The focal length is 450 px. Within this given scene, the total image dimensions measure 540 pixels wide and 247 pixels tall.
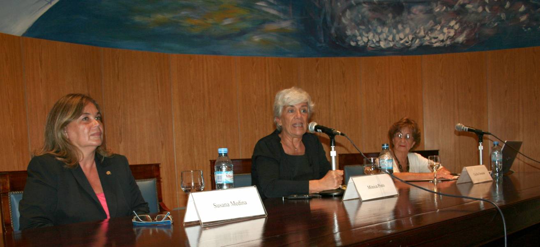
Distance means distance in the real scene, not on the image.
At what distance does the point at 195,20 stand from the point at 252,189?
4390 millimetres

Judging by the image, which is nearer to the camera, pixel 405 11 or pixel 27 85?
pixel 27 85

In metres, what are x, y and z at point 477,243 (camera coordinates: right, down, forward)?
(0.74, 0.43, 1.62)

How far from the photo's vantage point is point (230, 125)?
18.6ft

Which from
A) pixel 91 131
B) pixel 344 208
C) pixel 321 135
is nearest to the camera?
pixel 344 208

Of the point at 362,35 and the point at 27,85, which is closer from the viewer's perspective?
the point at 27,85

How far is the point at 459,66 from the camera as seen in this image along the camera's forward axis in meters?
6.11

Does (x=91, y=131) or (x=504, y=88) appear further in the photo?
(x=504, y=88)

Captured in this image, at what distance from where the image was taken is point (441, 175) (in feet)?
10.2

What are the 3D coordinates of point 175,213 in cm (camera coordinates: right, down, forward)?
(-38, 36, 183)

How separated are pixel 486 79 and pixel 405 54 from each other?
1110 millimetres

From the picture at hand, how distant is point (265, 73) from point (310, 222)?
452 cm

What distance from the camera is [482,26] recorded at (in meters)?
6.18

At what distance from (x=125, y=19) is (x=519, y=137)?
5128mm

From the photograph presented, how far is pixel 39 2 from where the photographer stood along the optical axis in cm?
456

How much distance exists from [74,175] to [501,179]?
2.59 meters

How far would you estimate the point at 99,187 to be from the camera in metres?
2.26

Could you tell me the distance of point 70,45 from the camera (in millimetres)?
4688

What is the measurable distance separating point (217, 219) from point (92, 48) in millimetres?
3974

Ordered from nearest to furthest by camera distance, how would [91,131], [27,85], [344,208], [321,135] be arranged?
[344,208] < [91,131] < [27,85] < [321,135]

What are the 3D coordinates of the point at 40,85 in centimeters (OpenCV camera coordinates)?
(-222, -37, 441)

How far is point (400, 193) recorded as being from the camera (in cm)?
227

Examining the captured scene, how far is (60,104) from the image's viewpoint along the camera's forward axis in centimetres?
228
